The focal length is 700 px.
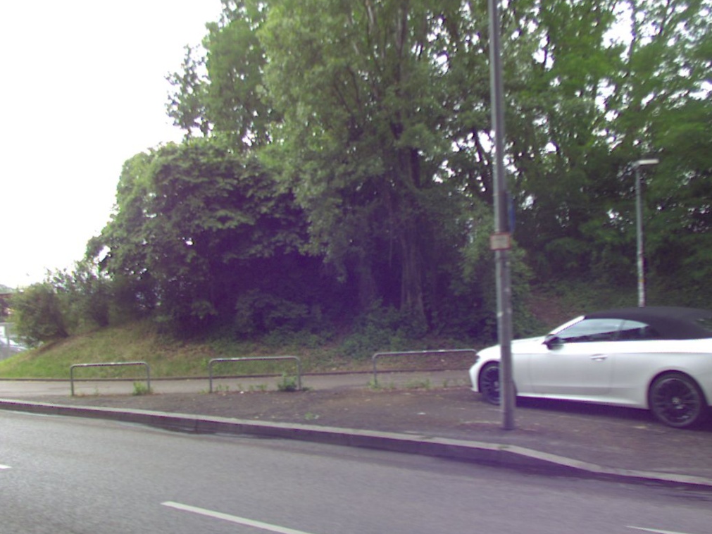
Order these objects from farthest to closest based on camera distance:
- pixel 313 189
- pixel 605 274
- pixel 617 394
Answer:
pixel 605 274, pixel 313 189, pixel 617 394

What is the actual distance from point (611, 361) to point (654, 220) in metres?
10.5

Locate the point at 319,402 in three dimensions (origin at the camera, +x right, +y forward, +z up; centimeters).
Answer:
(-67, 1246, -237)

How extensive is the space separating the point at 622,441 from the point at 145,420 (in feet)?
25.4

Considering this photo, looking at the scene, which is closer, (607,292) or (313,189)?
(313,189)

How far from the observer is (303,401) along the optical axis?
1274 centimetres

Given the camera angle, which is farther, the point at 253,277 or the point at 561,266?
the point at 561,266

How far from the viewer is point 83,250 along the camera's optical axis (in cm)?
2107

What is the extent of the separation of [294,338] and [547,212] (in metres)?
8.71

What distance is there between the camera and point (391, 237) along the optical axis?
1865 cm

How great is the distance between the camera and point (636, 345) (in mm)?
9204

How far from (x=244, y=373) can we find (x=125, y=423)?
18.2ft

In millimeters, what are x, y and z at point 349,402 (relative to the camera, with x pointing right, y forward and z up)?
(-114, 12095, -2292)

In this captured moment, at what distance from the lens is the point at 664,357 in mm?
8802

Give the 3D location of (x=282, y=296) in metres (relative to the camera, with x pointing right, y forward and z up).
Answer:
(-2.12, 20.19, -0.82)

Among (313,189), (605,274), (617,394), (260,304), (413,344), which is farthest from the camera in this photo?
(605,274)

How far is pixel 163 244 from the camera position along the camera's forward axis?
1892cm

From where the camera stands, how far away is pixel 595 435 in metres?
8.51

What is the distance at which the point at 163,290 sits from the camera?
69.9 feet

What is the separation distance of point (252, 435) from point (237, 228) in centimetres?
921

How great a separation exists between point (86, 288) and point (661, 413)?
725 inches

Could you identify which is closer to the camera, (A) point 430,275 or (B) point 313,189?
(B) point 313,189

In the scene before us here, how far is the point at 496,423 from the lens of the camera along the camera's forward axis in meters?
9.21
